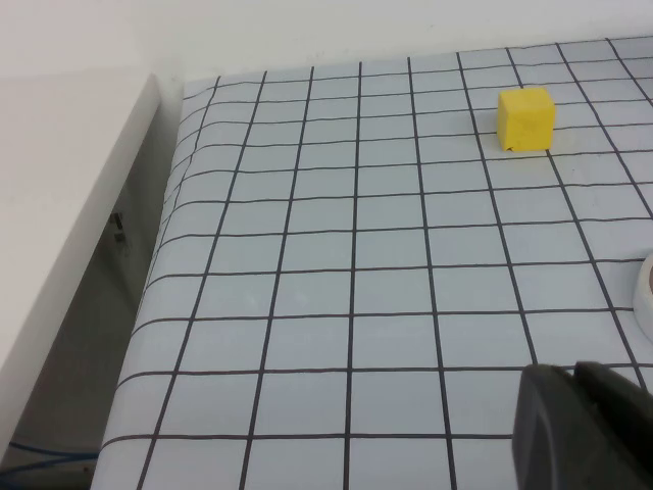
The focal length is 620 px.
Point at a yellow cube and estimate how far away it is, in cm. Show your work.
Position in the image: (525, 117)
Edge pixels: (526, 88), (526, 150)
Span in the image = 150 - 88 = 62 px
True span ≈ 4.7 cm
Depth = focal length * true span / span in the image = 620 * 4.7 / 62 = 47.0 cm
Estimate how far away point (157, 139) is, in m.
0.694
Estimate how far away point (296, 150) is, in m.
0.514
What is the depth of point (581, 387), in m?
0.102
